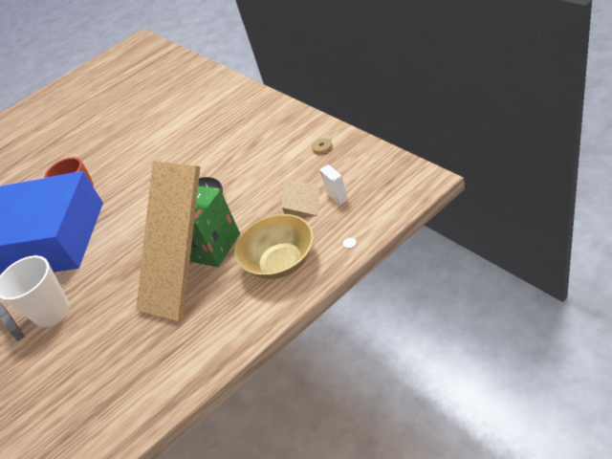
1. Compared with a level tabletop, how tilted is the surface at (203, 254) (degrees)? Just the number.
90
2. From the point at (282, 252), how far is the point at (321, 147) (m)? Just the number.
0.25
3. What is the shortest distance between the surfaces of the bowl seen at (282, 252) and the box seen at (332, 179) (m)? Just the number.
0.08
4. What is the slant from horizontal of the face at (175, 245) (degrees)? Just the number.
44
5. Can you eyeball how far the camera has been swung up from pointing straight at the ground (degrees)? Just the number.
46
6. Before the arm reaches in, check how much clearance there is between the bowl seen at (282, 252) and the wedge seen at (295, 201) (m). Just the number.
0.03
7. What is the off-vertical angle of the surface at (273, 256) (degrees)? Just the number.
90
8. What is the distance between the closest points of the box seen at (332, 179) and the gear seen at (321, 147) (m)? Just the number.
0.10
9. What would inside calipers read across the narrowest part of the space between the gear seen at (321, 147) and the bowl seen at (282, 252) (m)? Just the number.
0.20
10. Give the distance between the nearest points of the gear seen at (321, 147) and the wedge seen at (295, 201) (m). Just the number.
0.08
